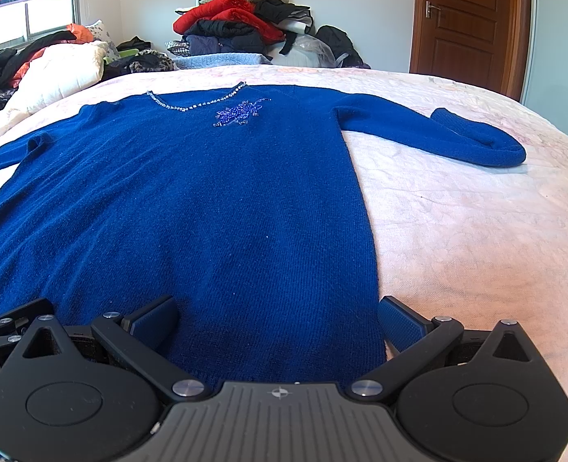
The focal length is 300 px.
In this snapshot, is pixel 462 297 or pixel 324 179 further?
pixel 324 179

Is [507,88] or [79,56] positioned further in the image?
[507,88]

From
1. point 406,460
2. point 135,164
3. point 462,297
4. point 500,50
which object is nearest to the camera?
point 406,460

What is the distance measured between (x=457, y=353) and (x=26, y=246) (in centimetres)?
27.0

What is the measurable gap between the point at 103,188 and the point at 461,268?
286 mm

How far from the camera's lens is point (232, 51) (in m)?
1.53

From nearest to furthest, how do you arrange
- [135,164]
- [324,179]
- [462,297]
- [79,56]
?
[462,297], [324,179], [135,164], [79,56]

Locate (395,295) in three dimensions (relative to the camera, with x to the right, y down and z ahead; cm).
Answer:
(5.9, 3.4, 15.2)

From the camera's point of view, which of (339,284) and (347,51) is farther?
(347,51)

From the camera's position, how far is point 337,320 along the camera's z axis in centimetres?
14.0

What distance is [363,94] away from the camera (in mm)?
386

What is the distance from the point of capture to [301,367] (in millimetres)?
122

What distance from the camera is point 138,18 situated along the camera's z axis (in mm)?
2104

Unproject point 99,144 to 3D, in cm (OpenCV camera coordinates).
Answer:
(-23.4, -11.0, 32.3)

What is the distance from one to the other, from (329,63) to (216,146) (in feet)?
6.13

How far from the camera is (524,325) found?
125 millimetres

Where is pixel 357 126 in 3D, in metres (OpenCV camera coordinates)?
(0.088, -0.124, 0.339)

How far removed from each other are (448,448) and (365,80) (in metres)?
0.66

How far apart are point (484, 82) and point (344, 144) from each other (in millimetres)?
2510

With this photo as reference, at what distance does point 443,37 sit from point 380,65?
0.59 meters

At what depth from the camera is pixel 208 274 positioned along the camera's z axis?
16.2 centimetres

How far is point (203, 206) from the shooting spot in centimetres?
21.2

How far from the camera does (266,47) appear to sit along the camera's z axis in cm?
169.1
